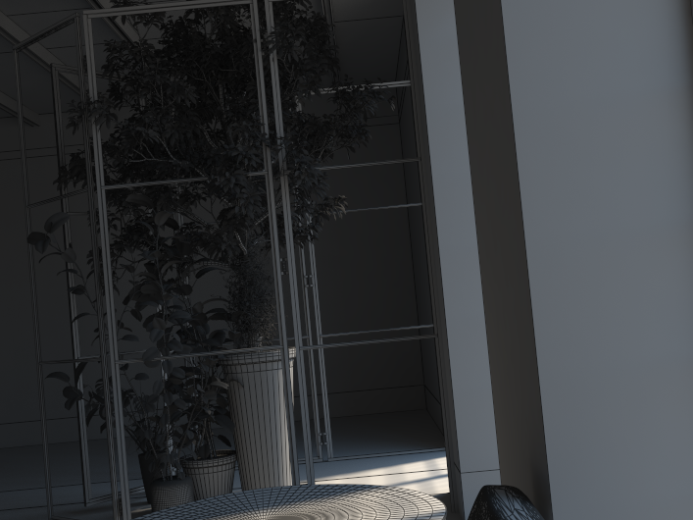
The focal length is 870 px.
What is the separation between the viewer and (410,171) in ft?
33.5

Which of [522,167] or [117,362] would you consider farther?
[117,362]

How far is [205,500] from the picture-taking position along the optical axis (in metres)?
4.66

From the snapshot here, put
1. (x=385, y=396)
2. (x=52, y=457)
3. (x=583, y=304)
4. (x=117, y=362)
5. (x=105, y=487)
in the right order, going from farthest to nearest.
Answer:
(x=385, y=396) > (x=52, y=457) > (x=105, y=487) > (x=117, y=362) > (x=583, y=304)

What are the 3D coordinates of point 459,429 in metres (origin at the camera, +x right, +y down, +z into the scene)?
(0.66, 1.00, 5.08)

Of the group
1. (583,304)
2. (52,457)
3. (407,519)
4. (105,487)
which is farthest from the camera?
(52,457)

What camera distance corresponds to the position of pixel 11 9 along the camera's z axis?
7.96 m

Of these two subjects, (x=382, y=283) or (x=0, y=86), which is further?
(x=382, y=283)

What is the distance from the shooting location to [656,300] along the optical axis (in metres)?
2.42

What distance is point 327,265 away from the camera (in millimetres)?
11411

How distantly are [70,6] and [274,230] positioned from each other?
3832 mm

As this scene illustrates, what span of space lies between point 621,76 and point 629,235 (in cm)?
45

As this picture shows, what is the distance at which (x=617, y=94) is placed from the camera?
245cm

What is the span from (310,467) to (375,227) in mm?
6236

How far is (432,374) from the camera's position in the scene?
31.3ft

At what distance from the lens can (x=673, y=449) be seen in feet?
7.83

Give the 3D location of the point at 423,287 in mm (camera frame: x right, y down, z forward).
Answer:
(867, 313, 9690)

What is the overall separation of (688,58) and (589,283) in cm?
70

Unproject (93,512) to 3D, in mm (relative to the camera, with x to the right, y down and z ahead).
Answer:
(-1898, 1896, 6529)

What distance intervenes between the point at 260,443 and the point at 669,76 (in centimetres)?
446

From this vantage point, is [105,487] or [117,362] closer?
[117,362]

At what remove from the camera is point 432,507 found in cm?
397

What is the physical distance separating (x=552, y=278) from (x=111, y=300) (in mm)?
3773
